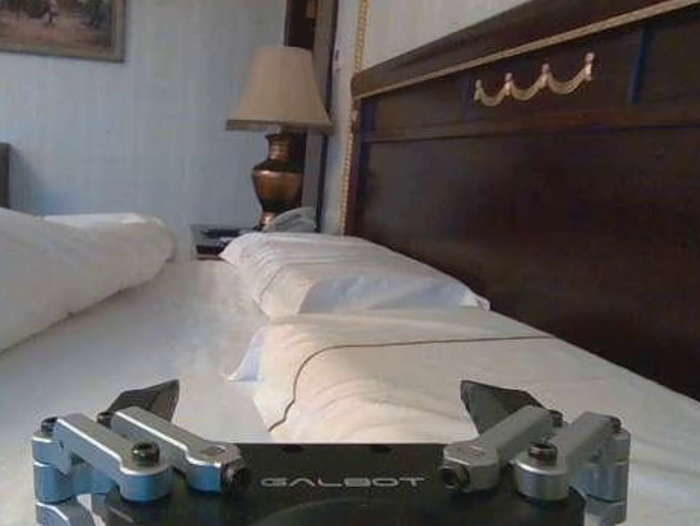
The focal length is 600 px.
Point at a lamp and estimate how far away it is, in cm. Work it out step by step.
Location: (281, 96)
Edge pixels: (258, 50), (298, 193)
Apparent size = √((298 - 258)² + (193 - 50)²) = 148 px
Physical size ≈ 58.4 cm
Distance from the camera = focal length × physical size / apparent size = 600 × 58.4 / 148 = 236.8 cm
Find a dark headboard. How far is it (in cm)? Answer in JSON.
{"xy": [608, 206], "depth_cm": 84.8}
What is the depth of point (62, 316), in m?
1.01
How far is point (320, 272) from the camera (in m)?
1.19
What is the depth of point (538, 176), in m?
1.01
